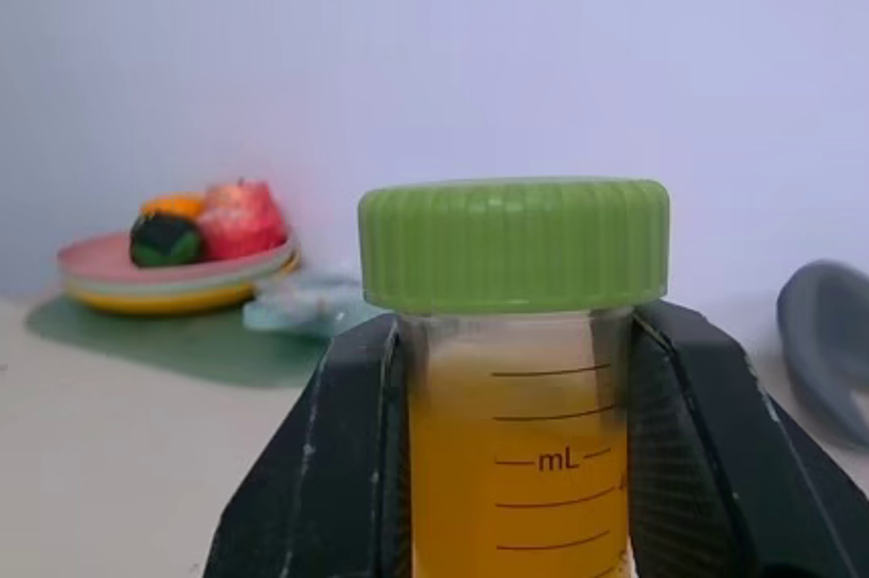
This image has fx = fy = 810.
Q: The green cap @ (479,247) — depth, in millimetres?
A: 80 millimetres from the camera.
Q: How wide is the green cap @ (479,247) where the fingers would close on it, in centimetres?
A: About 1.3 centimetres.
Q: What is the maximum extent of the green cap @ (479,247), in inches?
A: Best guess, 1.3 inches.
